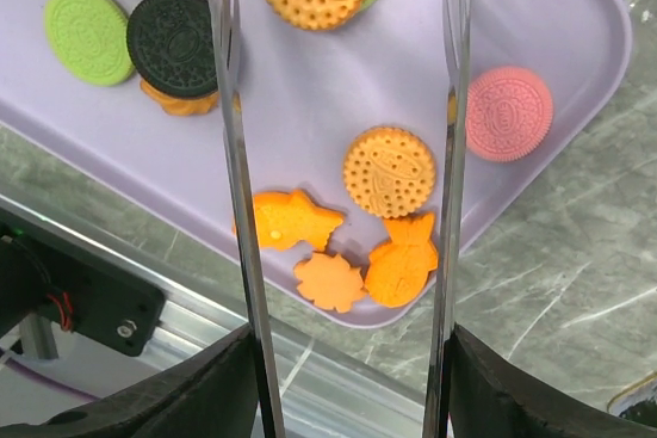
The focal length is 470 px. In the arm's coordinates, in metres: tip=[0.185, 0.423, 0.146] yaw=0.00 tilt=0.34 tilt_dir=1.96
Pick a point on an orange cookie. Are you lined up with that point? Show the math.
Orange cookie: pixel (390, 170)
Spot straight below the gripper: (391, 193)
Error right in the picture: about 0.000 m
Error up in the picture: about 0.013 m
Picture right, in the arm's axes = (cos(yaw), sin(yaw)) = (cos(0.00), sin(0.00)) = (1.000, 0.000)
Picture up, in the arm's axes = (-sin(yaw), cos(yaw)) = (0.000, 1.000)
Move = error right * picture right + error up * picture up = 0.000 * (1.000, 0.000) + 0.013 * (0.000, 1.000) = (0.000, 0.013) m
Target = tip + move = (0.185, 0.423) + (0.000, 0.013) = (0.185, 0.436) m
Distance to move = sqrt(0.000^2 + 0.013^2) = 0.013 m
Lined up (within 0.02 m)? 0.013 < 0.02, so yes
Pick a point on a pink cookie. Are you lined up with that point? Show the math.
Pink cookie: pixel (509, 105)
Spot straight below the gripper: (391, 193)
Error right in the picture: about 0.055 m
Error up in the picture: about 0.045 m
Picture right, in the arm's axes = (cos(yaw), sin(yaw)) = (cos(0.00), sin(0.00)) = (1.000, 0.000)
Picture up, in the arm's axes = (-sin(yaw), cos(yaw)) = (0.000, 1.000)
Move = error right * picture right + error up * picture up = 0.055 * (1.000, 0.000) + 0.045 * (0.000, 1.000) = (0.055, 0.045) m
Target = tip + move = (0.185, 0.423) + (0.055, 0.045) = (0.240, 0.468) m
Distance to move = sqrt(0.055^2 + 0.045^2) = 0.071 m
Lined up (within 0.02 m)? 0.071 >= 0.02, so no
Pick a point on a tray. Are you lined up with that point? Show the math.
Tray: pixel (316, 90)
Spot straight below the gripper: (391, 193)
Error right in the picture: about -0.039 m
Error up in the picture: about 0.050 m
Picture right, in the arm's axes = (cos(yaw), sin(yaw)) = (cos(0.00), sin(0.00)) = (1.000, 0.000)
Picture up, in the arm's axes = (-sin(yaw), cos(yaw)) = (0.000, 1.000)
Move = error right * picture right + error up * picture up = -0.039 * (1.000, 0.000) + 0.050 * (0.000, 1.000) = (-0.039, 0.050) m
Target = tip + move = (0.185, 0.423) + (-0.039, 0.050) = (0.146, 0.473) m
Distance to move = sqrt((-0.039)^2 + 0.050^2) = 0.063 m
Lined up (within 0.02 m)? 0.063 >= 0.02, so no
